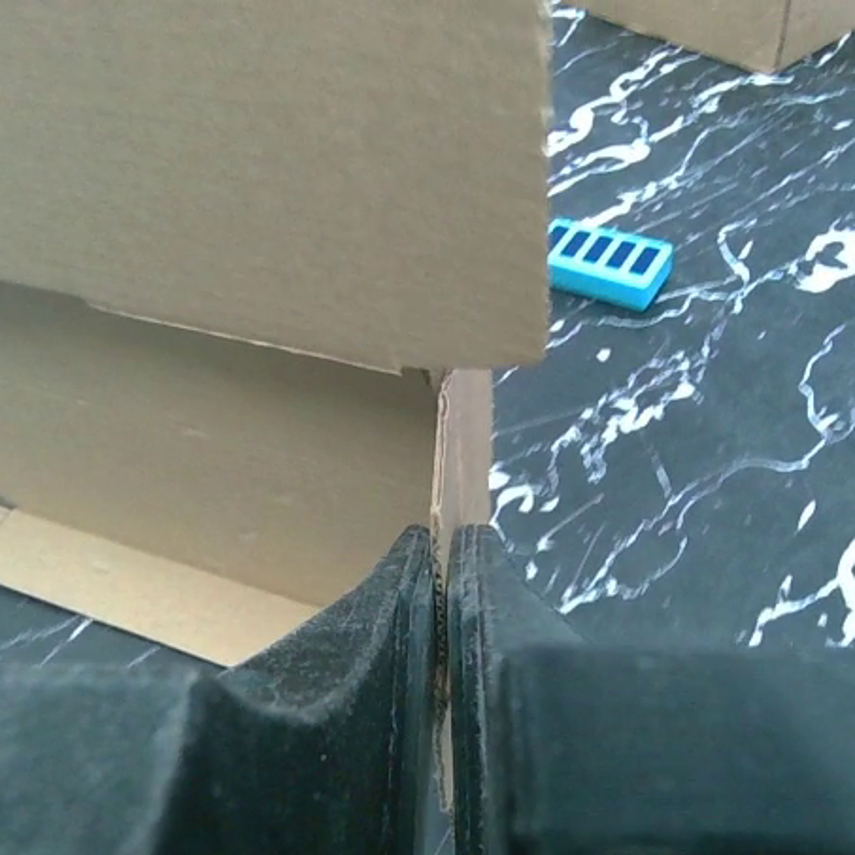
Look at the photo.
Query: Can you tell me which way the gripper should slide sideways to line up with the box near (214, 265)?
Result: left
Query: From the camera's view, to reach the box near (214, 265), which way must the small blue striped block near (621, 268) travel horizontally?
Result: left
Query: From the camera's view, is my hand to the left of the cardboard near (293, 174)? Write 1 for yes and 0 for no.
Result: 0
